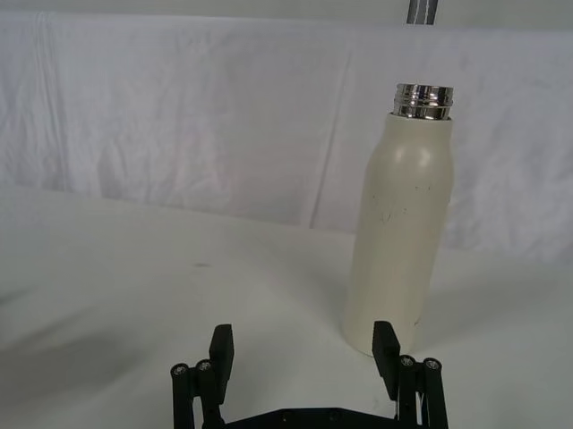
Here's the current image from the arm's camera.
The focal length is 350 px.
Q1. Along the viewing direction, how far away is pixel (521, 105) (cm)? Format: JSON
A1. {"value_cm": 50.2}

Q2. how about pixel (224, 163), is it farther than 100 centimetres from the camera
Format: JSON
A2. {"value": false}

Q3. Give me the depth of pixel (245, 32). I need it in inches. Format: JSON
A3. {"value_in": 21.3}

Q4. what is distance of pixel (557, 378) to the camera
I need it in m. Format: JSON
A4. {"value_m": 0.302}

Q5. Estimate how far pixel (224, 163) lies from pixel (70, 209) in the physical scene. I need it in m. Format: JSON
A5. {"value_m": 0.265}

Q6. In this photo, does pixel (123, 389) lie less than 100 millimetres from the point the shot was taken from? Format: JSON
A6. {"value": false}

